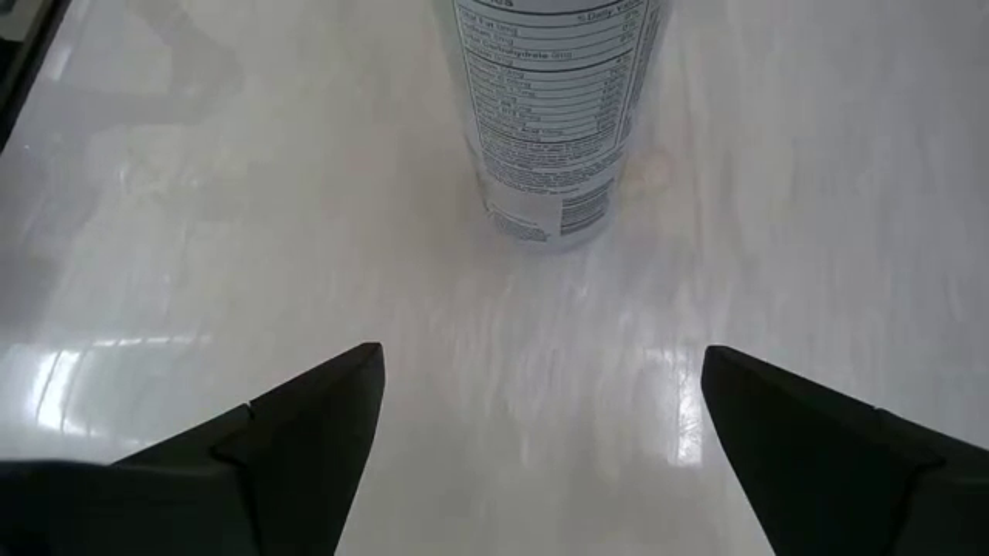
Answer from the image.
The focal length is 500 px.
Operator: Say the move that gets the fingers lined up with the can at pixel (547, 56). Use centimeters.
Robot: The offset is 0.0 centimeters to the right and 6.3 centimeters up.
Operator: How far is the can at pixel (547, 56) from me, looking through this camera, in centimeters?
Robot: Depth: 10.9 centimeters.
